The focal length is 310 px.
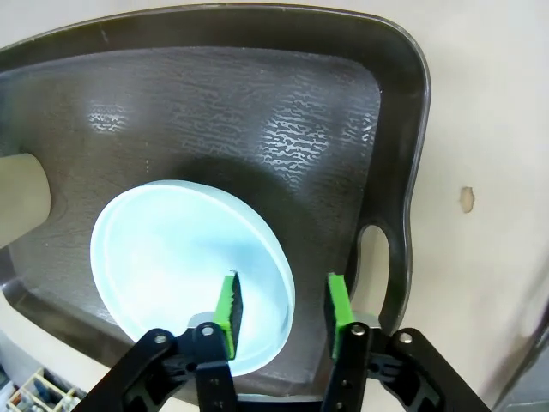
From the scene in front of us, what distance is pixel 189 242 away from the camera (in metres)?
0.162

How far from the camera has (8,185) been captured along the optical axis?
176 millimetres

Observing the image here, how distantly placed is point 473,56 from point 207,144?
0.161 metres

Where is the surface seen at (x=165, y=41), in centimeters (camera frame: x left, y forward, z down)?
(6.5, 15.6, -10.0)

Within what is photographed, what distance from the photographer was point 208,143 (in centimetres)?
17.6

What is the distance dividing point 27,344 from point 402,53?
579 mm

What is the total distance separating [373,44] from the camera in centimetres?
12.6

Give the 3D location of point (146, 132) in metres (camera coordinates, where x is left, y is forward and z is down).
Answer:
(0.082, 0.182, -0.050)

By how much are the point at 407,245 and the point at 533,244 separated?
10.6 cm

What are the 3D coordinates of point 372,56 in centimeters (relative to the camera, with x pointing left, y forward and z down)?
(-4.8, 13.5, -7.6)

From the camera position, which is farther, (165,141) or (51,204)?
(51,204)

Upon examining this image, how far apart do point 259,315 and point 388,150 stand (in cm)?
10.7

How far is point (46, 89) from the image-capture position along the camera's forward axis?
189mm

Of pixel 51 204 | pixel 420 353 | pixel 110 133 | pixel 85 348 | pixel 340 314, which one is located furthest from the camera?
pixel 85 348

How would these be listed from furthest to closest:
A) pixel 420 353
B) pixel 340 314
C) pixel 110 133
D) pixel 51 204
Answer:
1. pixel 51 204
2. pixel 110 133
3. pixel 340 314
4. pixel 420 353

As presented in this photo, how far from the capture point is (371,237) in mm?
176

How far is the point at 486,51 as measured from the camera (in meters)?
0.128

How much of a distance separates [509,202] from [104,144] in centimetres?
26.7

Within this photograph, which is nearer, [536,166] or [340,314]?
[340,314]

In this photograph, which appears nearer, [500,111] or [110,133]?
[500,111]

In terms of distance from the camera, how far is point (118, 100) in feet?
0.584

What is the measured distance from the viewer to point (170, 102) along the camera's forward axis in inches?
6.79

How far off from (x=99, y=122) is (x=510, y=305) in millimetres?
317
